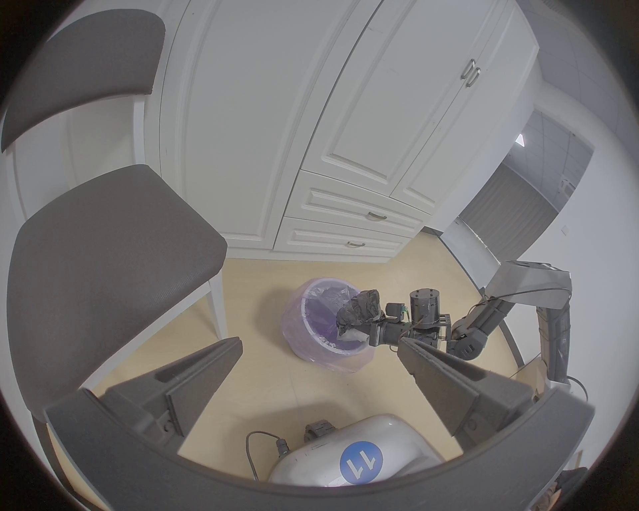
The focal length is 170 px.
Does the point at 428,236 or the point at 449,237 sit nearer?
the point at 428,236

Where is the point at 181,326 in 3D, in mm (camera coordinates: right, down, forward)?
(-452, 232, 445)

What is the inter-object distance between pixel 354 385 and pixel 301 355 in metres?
0.274

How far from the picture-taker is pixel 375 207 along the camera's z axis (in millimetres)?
693

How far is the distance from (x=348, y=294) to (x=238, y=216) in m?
0.451

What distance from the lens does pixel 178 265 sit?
168mm

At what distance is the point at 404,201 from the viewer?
715mm

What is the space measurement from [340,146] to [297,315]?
49.1 centimetres

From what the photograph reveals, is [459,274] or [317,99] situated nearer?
[317,99]

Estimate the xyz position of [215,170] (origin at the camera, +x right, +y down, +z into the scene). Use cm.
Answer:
(-29.1, -24.0, 40.6)

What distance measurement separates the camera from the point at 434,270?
56.04 inches

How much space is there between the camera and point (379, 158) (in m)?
0.523

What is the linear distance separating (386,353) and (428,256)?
1274 millimetres

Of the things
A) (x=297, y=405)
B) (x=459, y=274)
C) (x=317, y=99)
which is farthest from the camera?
(x=459, y=274)

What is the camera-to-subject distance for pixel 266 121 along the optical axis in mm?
352

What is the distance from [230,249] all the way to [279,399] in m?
0.578

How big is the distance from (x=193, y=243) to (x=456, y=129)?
0.894 m

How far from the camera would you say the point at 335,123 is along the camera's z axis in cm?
40.3

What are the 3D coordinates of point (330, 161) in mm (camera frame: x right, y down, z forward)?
(35, -293, 490)

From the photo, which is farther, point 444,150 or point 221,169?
point 444,150

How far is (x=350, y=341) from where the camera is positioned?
0.427m

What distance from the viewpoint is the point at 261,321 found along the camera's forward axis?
0.584 metres

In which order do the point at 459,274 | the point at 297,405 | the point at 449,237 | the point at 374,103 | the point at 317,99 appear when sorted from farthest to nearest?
the point at 449,237 → the point at 459,274 → the point at 297,405 → the point at 374,103 → the point at 317,99
